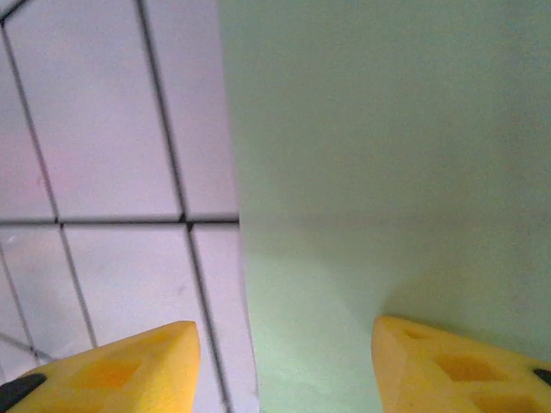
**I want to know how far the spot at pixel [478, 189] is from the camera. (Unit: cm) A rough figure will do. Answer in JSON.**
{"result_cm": 7}

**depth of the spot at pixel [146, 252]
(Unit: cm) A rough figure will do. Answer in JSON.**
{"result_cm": 14}

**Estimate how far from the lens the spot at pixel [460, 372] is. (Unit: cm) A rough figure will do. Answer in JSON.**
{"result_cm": 7}

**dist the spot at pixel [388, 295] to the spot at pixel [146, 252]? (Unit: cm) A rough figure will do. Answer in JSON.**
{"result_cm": 10}

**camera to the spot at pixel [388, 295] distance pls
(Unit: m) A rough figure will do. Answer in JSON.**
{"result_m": 0.09}

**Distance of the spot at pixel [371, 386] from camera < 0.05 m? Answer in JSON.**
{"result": false}

